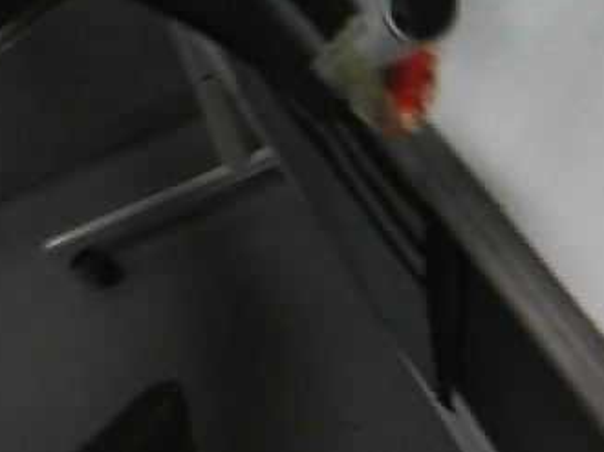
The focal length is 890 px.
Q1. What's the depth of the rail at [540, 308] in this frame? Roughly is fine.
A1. Roughly 278 millimetres from the viewpoint.

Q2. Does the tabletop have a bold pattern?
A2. No, its pale surface looks mostly plain, with only faint, soft shading.

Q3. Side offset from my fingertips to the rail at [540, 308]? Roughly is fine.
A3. 39 millimetres to the right, roughly.

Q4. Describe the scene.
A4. This is a dim, blurry, tilted view past the edge of a pale tabletop down to a dark floor. A metal leg with a black caster stands on the left. A silvery cylinder and something bright red are at the top, by the table edge.

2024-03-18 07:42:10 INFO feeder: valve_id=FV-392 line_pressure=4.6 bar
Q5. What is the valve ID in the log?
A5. FV-392

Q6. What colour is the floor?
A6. Dark grey

